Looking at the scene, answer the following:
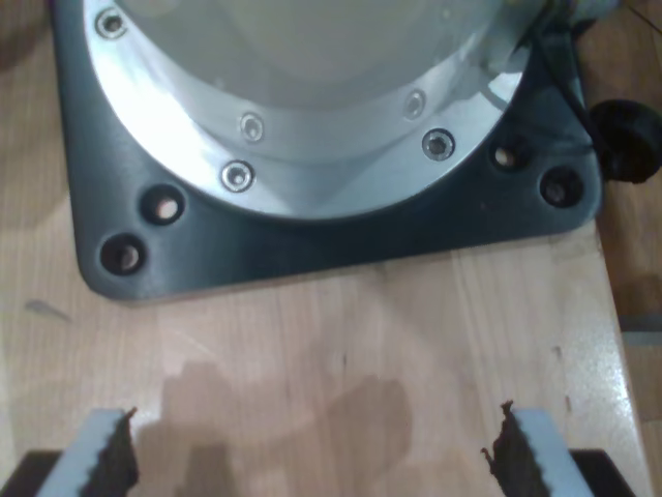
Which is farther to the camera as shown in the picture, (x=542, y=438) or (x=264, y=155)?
(x=264, y=155)

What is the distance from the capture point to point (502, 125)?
0.589ft

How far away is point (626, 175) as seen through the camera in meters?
0.184

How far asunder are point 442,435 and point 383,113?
88 mm

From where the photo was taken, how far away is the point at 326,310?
17.7 centimetres

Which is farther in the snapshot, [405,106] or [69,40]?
[69,40]

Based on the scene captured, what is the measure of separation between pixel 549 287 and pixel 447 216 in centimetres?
3.6

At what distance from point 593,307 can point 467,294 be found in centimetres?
3.6

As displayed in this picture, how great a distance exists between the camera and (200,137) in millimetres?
166

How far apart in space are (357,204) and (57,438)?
0.102 metres

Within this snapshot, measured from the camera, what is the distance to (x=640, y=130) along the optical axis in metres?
0.177

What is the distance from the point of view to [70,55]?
0.178 metres

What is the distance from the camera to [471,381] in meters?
0.176

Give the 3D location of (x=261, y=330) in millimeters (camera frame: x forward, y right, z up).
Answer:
(176, -20, -22)

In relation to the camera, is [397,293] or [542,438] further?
[397,293]

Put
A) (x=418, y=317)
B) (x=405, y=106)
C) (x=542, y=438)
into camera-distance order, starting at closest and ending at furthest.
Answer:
(x=542, y=438) → (x=405, y=106) → (x=418, y=317)

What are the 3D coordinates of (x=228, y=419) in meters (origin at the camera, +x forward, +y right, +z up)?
(0.173, -0.028, -0.045)

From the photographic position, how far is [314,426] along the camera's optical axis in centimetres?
17.4

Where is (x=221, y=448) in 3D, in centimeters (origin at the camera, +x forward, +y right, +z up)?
(17.2, -3.0, -5.3)

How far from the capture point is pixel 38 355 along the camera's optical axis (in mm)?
174

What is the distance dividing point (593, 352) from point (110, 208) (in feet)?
0.458

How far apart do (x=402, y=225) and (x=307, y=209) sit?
0.028 m

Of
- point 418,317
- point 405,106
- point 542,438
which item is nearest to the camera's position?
point 542,438
